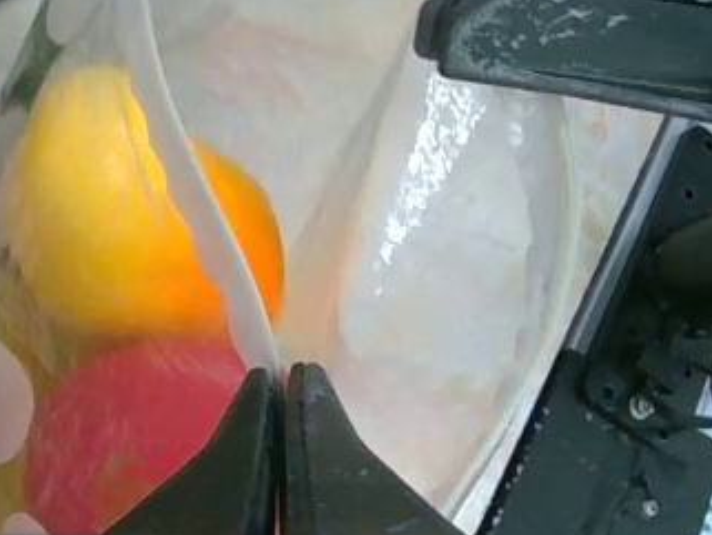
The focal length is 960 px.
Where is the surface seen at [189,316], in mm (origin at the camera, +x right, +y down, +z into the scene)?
(-32, 9, 183)

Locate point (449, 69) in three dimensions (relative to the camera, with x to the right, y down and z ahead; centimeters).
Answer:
(1.9, -4.1, 20.2)

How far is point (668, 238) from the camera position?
0.548 m

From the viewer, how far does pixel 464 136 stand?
0.229 meters

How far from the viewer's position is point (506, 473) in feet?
1.627

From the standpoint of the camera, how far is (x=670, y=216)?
0.573 m

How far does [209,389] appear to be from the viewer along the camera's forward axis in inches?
6.96

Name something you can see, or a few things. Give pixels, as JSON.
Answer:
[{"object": "whitish zipper", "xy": [187, 154]}]

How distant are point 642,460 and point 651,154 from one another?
0.609 ft

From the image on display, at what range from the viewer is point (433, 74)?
22.3 cm

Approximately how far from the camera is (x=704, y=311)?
1.727 ft

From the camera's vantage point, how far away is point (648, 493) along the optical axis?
1.715 ft
